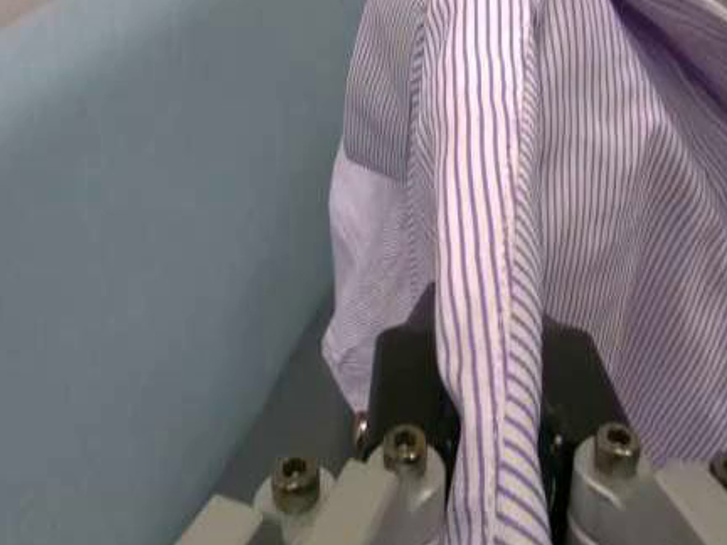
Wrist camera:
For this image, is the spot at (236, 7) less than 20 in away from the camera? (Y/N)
N

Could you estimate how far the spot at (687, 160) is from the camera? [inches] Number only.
6.4

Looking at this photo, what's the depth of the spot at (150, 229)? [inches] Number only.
22.4

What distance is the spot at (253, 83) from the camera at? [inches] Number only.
26.1

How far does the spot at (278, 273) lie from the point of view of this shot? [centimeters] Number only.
73.8

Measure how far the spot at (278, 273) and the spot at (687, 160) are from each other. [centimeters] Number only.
61.3

